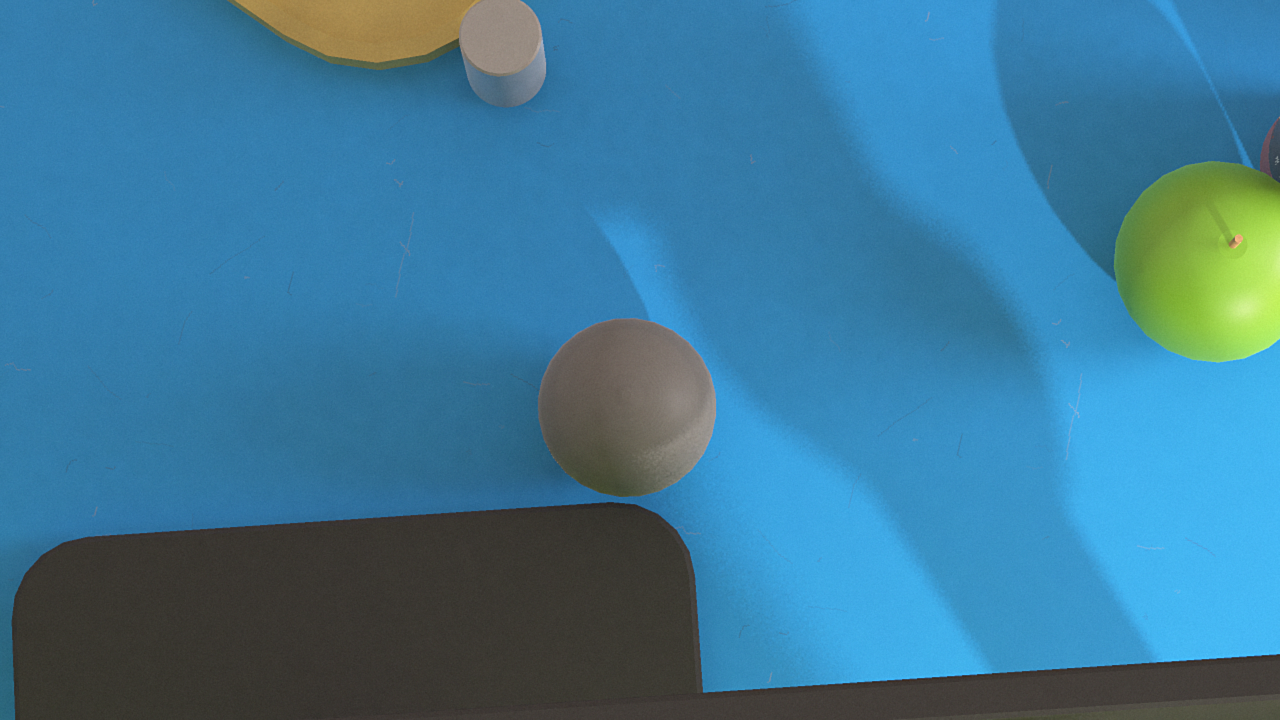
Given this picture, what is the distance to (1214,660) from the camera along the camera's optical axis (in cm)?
56.1

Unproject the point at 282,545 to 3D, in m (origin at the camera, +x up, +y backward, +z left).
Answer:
(-0.060, -0.999, 0.115)

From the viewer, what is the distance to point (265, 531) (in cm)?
100.0

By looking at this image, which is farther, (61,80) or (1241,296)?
(61,80)

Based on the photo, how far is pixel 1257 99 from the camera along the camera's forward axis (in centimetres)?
103.0

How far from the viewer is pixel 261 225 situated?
1.025 meters

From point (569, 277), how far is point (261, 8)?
13.5 centimetres

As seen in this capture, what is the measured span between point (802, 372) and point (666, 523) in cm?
6.8

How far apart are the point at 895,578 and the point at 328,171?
0.229m

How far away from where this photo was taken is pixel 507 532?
0.999 meters

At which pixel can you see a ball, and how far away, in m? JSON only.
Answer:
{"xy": [627, 407], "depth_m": 0.958}

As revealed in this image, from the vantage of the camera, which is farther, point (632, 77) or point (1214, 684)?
point (632, 77)

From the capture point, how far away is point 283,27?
3.359ft

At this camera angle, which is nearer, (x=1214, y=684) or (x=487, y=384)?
(x=1214, y=684)

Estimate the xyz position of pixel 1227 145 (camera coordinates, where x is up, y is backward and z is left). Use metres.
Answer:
(0.071, -1.027, -0.194)

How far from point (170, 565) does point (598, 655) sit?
141 millimetres

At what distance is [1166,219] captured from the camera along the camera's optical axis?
0.970 metres

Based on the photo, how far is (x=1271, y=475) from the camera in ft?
3.317
